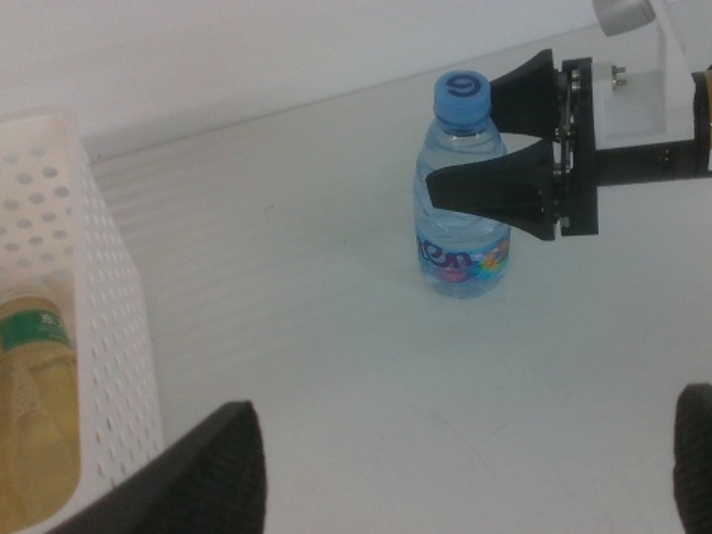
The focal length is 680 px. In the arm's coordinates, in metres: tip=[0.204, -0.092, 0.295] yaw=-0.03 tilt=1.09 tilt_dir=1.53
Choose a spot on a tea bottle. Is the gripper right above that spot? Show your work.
Tea bottle: pixel (29, 410)
Going straight down, the gripper lands: below the image
Error right in the image ~ -0.223 m
Error up in the image ~ 0.125 m
Image right, in the arm's axes = (cos(yaw), sin(yaw)) = (cos(-0.03), sin(-0.03)) = (1.000, -0.030)
Image up, in the arm's axes = (-sin(yaw), cos(yaw)) = (0.030, 1.000)
Move = error right * image right + error up * image up = -0.223 * (1.000, -0.030) + 0.125 * (0.030, 1.000) = (-0.219, 0.132) m
New position = tip + move = (0.204, -0.092) + (-0.219, 0.132) = (-0.015, 0.040) m
Distance to move = sqrt((-0.219)**2 + 0.132**2) = 0.256 m
Lined up (within 0.02 m)? 0.256 >= 0.02, so no
